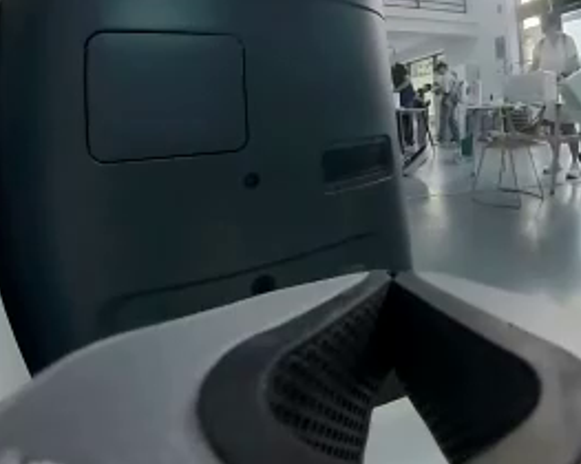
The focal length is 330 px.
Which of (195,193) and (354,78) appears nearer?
(195,193)

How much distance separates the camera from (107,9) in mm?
265

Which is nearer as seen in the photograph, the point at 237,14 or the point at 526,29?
the point at 237,14

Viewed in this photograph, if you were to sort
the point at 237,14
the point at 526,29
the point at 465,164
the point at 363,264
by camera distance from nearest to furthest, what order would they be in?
the point at 237,14
the point at 363,264
the point at 465,164
the point at 526,29

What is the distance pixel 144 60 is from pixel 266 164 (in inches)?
6.39

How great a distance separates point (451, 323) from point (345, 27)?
400mm

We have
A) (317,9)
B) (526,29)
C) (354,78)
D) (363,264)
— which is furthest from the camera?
(526,29)

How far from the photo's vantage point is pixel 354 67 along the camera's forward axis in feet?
1.26

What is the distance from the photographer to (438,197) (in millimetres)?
2807

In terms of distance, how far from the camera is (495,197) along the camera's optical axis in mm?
2459

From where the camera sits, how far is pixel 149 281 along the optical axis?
35.5 centimetres

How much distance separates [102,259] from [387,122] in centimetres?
38.2

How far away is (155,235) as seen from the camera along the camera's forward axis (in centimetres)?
34.4

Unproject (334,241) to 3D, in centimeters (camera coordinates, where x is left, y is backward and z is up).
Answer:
(-5.5, -43.3, -1.4)

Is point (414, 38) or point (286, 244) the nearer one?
point (286, 244)

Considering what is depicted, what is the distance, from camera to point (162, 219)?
34.2 cm

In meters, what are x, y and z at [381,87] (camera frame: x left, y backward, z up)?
(-0.121, -0.419, 0.197)

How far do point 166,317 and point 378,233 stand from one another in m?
0.28

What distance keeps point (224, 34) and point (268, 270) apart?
0.863 feet

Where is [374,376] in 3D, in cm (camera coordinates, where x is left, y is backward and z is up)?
(-2.5, -11.0, -4.8)

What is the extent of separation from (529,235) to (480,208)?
608 mm

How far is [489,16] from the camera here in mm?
4437

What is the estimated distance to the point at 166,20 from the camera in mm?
286
